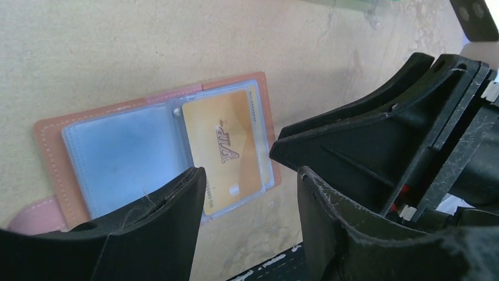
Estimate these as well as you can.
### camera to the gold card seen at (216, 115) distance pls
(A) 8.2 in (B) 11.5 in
A

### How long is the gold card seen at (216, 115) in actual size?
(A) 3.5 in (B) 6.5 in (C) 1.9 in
A

